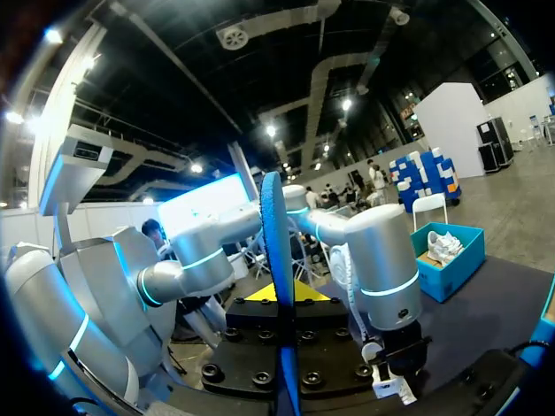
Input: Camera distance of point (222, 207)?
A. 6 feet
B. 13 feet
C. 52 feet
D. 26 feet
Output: A. 6 feet
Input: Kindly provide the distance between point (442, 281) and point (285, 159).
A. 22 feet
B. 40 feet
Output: A. 22 feet
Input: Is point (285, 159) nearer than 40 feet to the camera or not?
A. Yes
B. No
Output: A. Yes
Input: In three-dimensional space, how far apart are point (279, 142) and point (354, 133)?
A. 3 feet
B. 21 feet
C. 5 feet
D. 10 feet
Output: D. 10 feet
